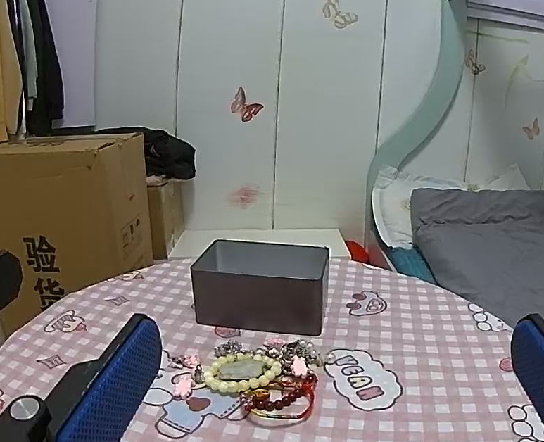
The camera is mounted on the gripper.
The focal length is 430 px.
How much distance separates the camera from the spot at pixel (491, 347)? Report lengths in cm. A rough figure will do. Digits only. 40
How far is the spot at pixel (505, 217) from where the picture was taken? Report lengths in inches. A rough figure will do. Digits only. 53
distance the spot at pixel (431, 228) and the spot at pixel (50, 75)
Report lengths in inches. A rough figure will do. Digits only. 57
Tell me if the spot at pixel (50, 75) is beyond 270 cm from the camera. no
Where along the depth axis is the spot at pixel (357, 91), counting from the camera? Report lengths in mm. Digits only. 1592
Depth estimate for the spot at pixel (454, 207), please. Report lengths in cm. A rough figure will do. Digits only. 139
